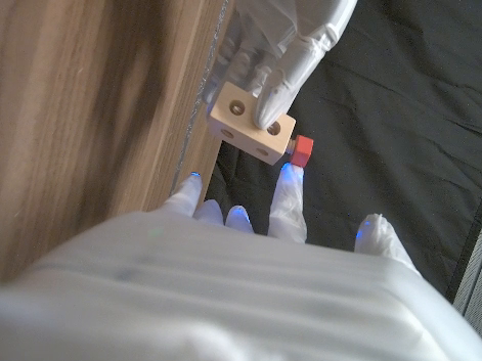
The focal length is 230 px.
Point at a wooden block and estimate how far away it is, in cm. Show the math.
Location: (260, 142)
Opposite edges: (213, 104), (287, 143)
Size in the image = sqrt((287 - 213)^2 + (143 - 104)^2) = 84 px
Real size: about 5.4 cm
Depth = focal length * real size / size in the image = 230 * 5.4 / 84 = 14.8 cm
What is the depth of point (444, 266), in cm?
70.3
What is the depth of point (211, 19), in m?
0.341
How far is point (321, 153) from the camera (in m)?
0.662
